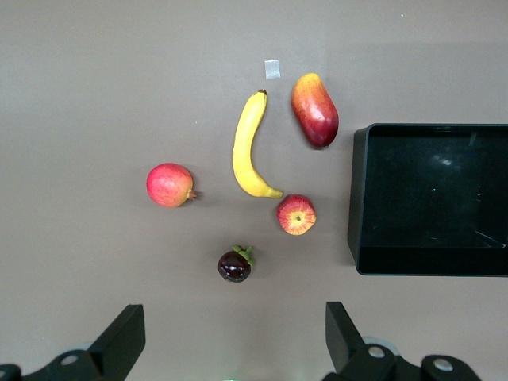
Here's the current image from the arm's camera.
### A lid slides in horizontally and hides the banana only after hiding the plain red round fruit at pixel (169, 184). From which side of the image does it enter: left or right? Return JSON.
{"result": "left"}

### Pulling the plain red round fruit at pixel (169, 184) to centre it in the picture: is the leading edge its left or right side? Return JSON.
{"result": "right"}

### To guard the dark purple fruit at pixel (234, 264) against a sideways collision with the red-yellow mango, on which side of the dark purple fruit at pixel (234, 264) should a bumper go, right or left? Return JSON.
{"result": "right"}

### If something is placed just left of the dark purple fruit at pixel (234, 264) in the picture, is it on the side of the dark purple fruit at pixel (234, 264) that faces the red-yellow mango? Return JSON.
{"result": "no"}

